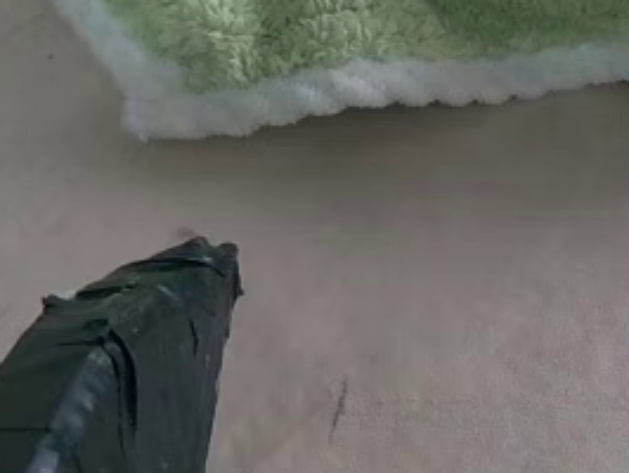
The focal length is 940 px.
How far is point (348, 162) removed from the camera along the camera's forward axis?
15.2 cm

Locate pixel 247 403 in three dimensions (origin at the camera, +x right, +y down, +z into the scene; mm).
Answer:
(-9, 23, 134)

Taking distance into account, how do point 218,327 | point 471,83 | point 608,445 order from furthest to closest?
point 471,83, point 608,445, point 218,327

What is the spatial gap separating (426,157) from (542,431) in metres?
0.049

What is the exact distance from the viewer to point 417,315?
5.40 inches

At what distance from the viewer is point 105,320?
7.6 cm

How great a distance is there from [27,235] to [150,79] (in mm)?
33

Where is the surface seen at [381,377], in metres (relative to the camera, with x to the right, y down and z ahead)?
(0.010, 0.020, 0.133)

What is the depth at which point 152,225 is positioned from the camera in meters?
0.151

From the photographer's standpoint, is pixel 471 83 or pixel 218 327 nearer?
pixel 218 327

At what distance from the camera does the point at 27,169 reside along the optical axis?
161 mm

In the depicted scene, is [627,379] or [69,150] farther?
[69,150]

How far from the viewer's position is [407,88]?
15.7cm

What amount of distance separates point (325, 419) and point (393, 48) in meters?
0.066

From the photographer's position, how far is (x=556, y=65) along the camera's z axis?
0.161 metres

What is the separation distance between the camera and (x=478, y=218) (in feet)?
0.476

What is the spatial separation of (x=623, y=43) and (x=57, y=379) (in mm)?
126

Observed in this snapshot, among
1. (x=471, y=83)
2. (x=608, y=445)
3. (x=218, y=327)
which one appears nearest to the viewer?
(x=218, y=327)

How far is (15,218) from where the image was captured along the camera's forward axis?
0.512ft

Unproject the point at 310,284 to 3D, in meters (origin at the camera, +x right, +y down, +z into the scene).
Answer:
(0.000, 0.007, 0.142)

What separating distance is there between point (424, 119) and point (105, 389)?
0.319 feet

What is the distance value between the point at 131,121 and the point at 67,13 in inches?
1.23

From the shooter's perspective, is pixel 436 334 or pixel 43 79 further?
pixel 43 79
